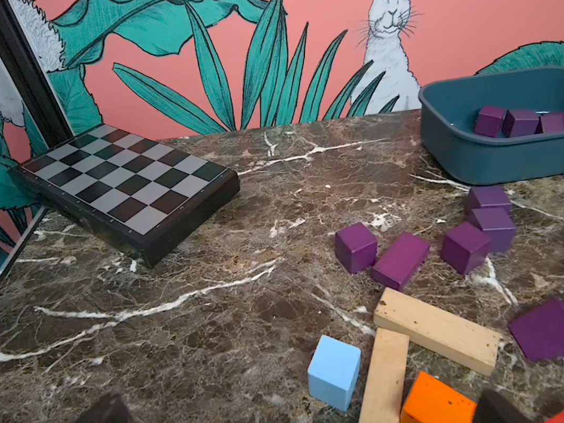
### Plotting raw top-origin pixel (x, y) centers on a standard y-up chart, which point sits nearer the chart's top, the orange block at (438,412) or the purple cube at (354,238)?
The orange block.

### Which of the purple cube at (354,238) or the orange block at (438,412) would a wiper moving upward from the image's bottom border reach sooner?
The orange block.

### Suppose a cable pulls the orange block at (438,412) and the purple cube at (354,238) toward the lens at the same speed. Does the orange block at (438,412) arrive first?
Yes.

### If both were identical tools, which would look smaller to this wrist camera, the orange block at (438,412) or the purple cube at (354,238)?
The purple cube.

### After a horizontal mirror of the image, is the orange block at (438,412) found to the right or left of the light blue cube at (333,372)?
Left.

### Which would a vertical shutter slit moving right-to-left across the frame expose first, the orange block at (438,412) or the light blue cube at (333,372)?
The orange block.

